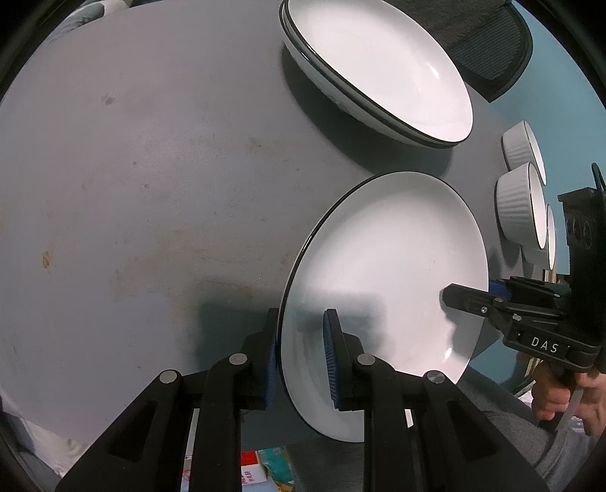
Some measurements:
Of the pair the single white plate seen at (386,265) and the grey table seen at (133,170), the one farther out is the single white plate.
The estimated depth of the spot at (221,369) from the camera is 0.069 meters.
The distance separating the spot at (287,254) and the spot at (369,220) is roughly 0.049 meters.
